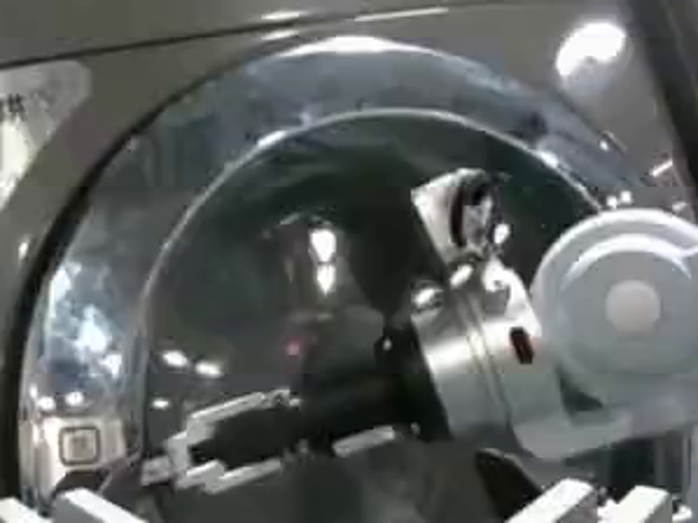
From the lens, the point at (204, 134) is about 52.8 centimeters away.
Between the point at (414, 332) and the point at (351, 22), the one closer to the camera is the point at (414, 332).
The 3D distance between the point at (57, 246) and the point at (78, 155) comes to 6.9 centimeters.
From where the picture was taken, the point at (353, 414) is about 37.0 centimeters away.
